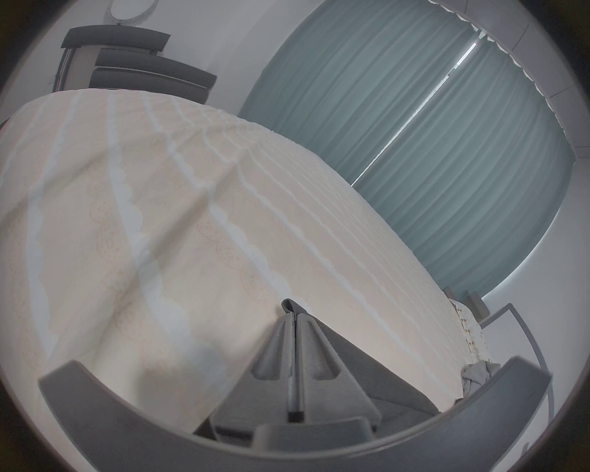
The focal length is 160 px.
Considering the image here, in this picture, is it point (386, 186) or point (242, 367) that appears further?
point (386, 186)

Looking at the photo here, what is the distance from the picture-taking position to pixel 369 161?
1.229 m

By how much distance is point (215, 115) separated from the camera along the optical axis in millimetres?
346

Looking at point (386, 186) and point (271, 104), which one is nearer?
point (386, 186)

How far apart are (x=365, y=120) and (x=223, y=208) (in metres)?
1.567

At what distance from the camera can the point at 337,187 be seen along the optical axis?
60.9 cm

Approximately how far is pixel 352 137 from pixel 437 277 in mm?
1523

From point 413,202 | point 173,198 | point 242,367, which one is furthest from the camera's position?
point 413,202

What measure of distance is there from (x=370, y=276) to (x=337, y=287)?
0.106m

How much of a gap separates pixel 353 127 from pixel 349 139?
11.9cm

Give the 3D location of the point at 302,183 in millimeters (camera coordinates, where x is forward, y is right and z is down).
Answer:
(353, 17, -120)

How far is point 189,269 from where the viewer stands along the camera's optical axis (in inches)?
3.56

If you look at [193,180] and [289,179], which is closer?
[193,180]

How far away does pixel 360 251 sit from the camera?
0.289m

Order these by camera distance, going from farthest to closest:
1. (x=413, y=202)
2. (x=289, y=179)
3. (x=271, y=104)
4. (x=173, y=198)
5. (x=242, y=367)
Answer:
(x=271, y=104) → (x=413, y=202) → (x=289, y=179) → (x=173, y=198) → (x=242, y=367)

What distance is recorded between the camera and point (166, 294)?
72 mm

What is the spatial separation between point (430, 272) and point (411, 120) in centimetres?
136.0

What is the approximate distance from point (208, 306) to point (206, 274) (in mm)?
22

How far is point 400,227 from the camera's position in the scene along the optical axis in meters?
1.231

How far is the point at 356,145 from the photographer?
1245 mm

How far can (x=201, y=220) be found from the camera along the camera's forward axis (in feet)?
0.394

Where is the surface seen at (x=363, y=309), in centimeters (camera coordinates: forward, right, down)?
(17.2, 8.4, 8.9)

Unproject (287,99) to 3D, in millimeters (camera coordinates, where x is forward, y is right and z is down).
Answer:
(1411, -74, -1496)
